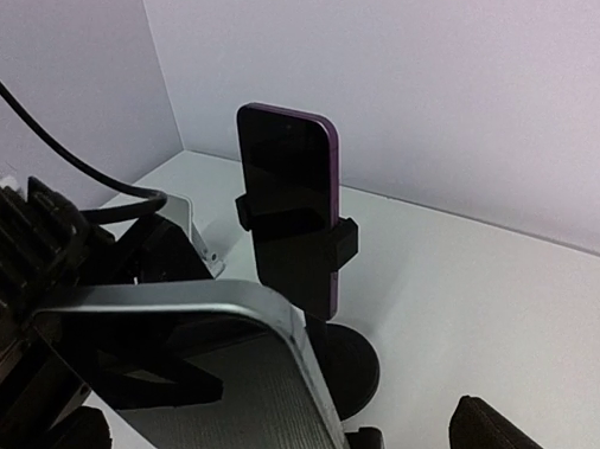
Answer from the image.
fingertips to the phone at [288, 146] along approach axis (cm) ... 16.0
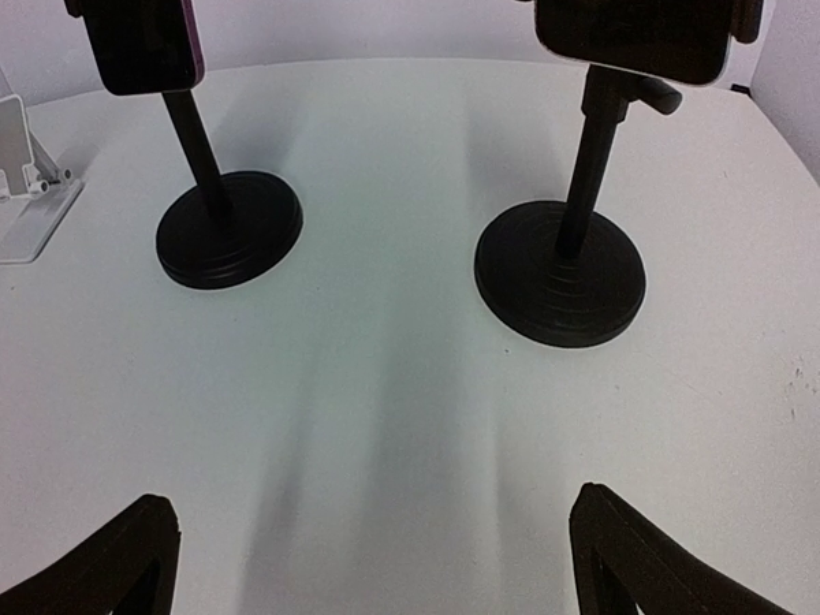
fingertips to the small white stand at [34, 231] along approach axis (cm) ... 29.1
